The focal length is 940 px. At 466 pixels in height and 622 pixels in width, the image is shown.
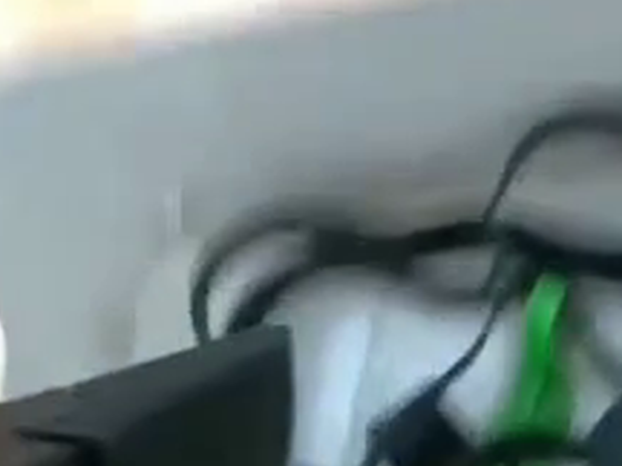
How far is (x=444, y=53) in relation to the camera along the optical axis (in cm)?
17.6

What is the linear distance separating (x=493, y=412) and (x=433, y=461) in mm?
17

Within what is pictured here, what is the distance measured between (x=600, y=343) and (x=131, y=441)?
14.7cm

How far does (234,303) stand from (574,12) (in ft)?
0.336

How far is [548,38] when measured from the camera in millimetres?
172

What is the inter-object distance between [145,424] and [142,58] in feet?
0.388

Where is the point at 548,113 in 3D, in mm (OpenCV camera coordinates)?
(50, -25, 190)

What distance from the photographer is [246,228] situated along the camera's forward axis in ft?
0.720

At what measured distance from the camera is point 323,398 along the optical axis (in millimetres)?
217

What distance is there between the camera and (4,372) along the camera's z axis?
0.195 metres

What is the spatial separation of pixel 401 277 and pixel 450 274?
0.011 metres

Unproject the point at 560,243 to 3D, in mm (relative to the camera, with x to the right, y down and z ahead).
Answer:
(53, 2, 194)

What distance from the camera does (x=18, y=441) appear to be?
6.5 cm

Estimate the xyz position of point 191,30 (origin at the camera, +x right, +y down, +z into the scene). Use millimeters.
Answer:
(-21, -37, 174)

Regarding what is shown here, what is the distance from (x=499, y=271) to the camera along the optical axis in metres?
0.203

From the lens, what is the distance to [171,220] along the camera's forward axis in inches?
8.58

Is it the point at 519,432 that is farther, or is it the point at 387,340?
the point at 387,340

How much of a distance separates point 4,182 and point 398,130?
0.260 ft

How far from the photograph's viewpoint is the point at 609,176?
19.8cm
